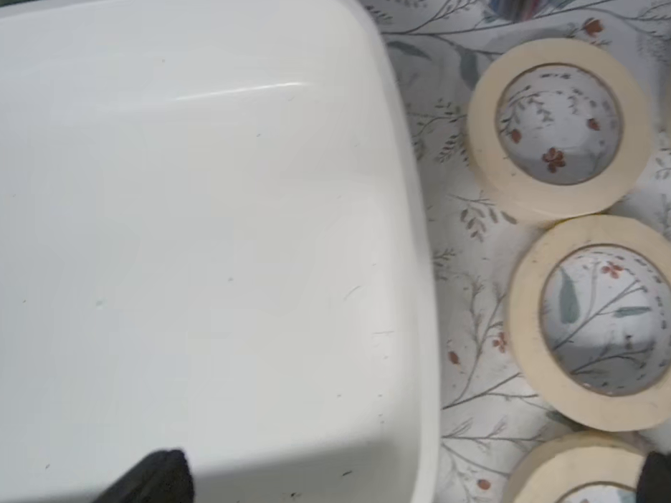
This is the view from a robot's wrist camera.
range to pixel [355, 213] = 34.6 centimeters.
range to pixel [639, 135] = 27.4 centimeters.
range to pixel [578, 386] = 26.1 centimeters.
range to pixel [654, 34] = 31.5 centimeters.
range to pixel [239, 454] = 33.7 centimeters.
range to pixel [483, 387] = 30.9 centimeters.
